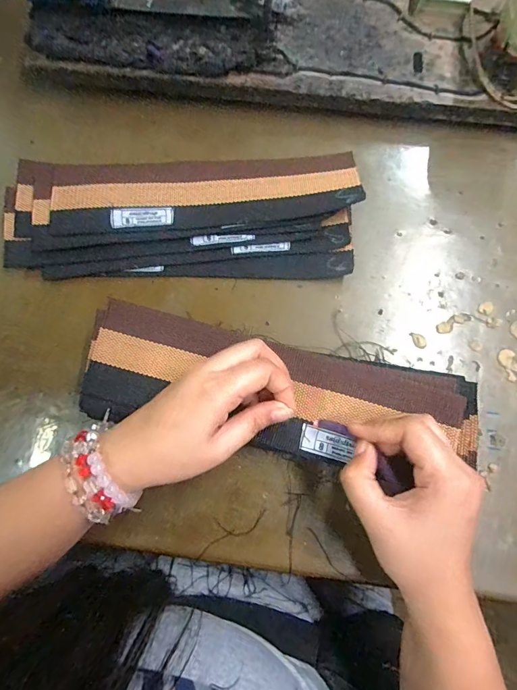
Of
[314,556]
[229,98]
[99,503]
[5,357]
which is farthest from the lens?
[229,98]

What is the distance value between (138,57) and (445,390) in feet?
1.337

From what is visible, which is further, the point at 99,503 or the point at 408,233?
the point at 408,233

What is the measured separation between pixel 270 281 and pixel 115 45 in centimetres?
27.2

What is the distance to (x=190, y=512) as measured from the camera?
0.294 m

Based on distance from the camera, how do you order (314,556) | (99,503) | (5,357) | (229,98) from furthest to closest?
(229,98) → (5,357) → (314,556) → (99,503)

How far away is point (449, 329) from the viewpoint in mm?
325

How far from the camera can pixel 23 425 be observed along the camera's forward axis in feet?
1.046

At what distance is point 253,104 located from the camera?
1.208ft

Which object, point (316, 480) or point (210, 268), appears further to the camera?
point (210, 268)

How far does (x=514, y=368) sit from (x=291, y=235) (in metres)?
0.219

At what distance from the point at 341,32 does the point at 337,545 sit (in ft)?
1.535

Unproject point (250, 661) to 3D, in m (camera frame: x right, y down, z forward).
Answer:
(-0.005, 0.204, 0.245)

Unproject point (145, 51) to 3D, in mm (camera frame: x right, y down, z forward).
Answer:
(-107, -278, 360)

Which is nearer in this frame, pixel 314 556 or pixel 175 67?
pixel 314 556

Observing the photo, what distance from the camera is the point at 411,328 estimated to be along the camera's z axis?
1.071 ft

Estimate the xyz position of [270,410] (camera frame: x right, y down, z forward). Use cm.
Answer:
(0.8, 4.3, 25.1)

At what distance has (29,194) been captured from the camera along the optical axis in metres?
0.354

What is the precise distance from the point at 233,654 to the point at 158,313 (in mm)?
241

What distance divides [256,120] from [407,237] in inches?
7.27

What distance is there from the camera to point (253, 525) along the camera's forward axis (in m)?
0.291

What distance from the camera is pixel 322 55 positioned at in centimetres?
36.5

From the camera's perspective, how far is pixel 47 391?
32.6cm
